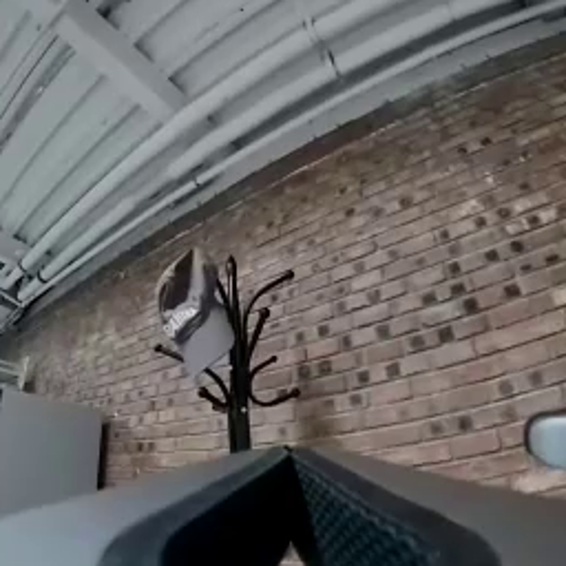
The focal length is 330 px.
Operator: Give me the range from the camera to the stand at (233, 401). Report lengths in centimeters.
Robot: 73.0 cm
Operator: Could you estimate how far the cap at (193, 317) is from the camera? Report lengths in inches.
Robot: 25.0 in
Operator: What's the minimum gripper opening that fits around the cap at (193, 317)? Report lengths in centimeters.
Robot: 12.4 cm
